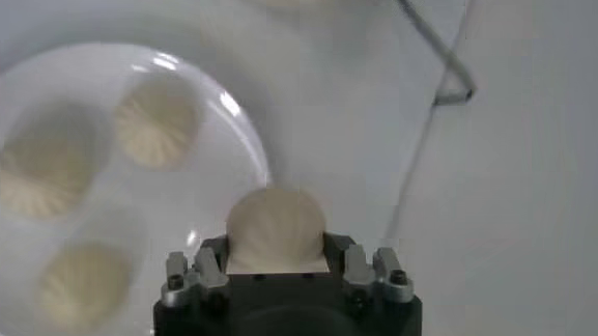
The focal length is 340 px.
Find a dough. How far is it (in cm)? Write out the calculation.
Location: (85, 277)
Endpoints: (55, 257), (110, 313)
Size in pixels = sqrt((110 - 55)**2 + (313 - 257)**2) = 78 px
True size ~ 8.0 cm
Distance = focal length * true size / size in pixels = 340 * 8.0 / 78 = 34.9 cm
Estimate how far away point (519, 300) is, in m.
0.609
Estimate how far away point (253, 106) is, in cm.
41.4
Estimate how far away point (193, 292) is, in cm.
15.4
